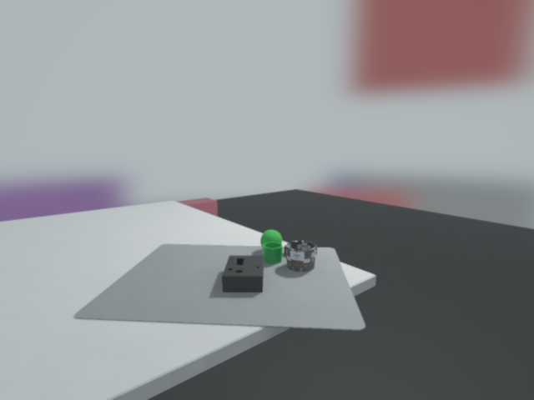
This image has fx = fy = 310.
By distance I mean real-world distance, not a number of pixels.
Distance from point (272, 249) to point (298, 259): 8 centimeters
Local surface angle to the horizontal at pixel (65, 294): 0 degrees
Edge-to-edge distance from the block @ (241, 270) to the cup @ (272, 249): 3 centimeters
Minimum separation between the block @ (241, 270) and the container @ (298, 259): 6 centimeters
